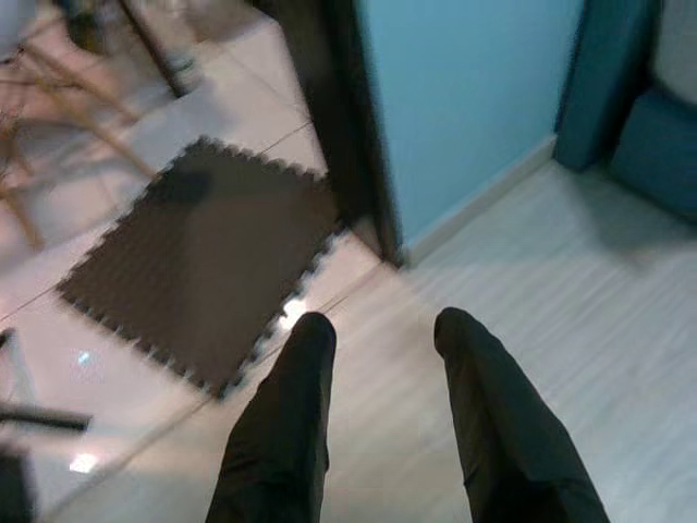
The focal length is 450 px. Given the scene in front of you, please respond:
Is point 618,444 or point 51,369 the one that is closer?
point 618,444

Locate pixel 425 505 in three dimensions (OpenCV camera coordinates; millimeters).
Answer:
(104, 373, 698)

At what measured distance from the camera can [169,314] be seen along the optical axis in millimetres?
955

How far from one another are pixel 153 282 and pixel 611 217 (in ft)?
3.207

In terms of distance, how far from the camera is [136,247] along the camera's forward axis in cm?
107.5

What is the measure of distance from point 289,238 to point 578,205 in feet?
2.019

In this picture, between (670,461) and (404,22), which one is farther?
(670,461)

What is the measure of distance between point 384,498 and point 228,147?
932 mm

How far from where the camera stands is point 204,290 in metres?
0.971

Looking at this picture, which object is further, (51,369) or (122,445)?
(51,369)

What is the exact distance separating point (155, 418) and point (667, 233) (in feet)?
3.387

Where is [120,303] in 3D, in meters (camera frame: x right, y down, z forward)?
(-0.521, 0.092, 0.995)

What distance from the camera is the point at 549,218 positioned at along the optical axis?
0.936 metres

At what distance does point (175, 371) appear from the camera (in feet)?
2.902

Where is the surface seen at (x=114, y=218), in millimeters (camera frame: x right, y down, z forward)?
(-629, -112, 1172)

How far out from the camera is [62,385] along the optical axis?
925 millimetres

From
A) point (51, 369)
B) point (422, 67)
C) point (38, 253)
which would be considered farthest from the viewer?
point (38, 253)

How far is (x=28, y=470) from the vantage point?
2.754ft

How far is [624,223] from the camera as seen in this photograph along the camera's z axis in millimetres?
900

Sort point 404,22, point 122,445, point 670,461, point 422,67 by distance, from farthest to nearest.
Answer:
point 122,445 → point 670,461 → point 422,67 → point 404,22

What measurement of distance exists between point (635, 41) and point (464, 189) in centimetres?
34.7

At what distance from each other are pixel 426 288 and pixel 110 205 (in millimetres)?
872

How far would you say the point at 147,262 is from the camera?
104.4 cm
